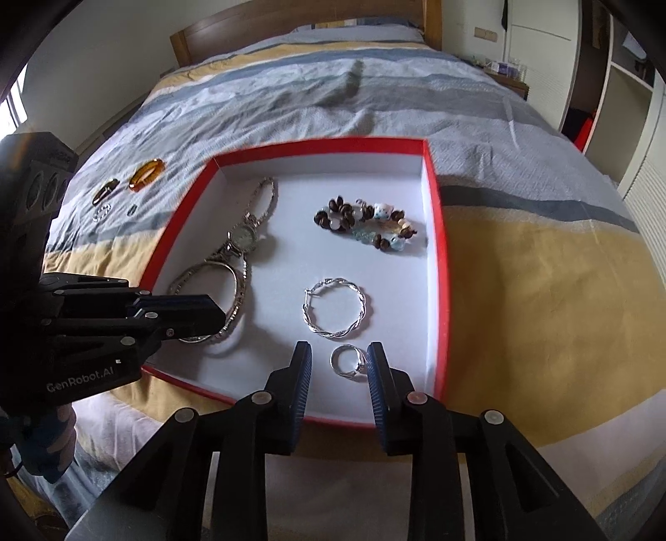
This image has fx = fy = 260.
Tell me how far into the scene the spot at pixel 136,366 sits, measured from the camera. About 7.9 cm.
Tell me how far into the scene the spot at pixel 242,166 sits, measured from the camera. About 22.4 cm.
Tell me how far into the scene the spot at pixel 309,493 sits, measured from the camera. About 9.7 cm.
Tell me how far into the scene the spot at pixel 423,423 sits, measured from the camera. About 6.4 cm.
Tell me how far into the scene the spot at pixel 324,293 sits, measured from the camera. About 16.6 cm.
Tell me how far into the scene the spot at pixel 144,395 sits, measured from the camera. About 13.8 cm.
